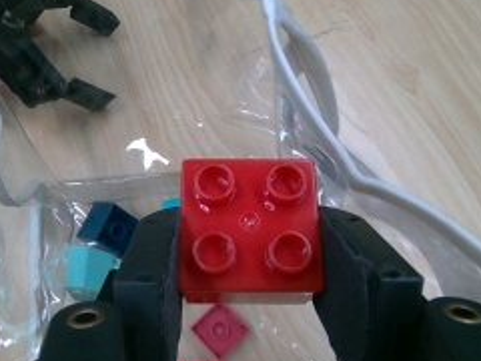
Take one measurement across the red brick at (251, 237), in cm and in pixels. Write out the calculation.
Actual size ≈ 3.1 cm
Edges: (251, 159), (251, 293)
Apparent size = 293 − 159 = 134 px
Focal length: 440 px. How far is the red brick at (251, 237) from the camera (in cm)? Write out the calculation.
Depth = focal length × actual size ÷ apparent size = 440 × 3.1 ÷ 134 = 10.2 cm
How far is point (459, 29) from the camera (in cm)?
41.7
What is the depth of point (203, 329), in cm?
31.3
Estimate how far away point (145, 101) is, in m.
0.39
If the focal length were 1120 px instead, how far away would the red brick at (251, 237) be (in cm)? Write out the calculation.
Depth = focal length × actual size ÷ apparent size = 1120 × 3.1 ÷ 134 = 25.9 cm
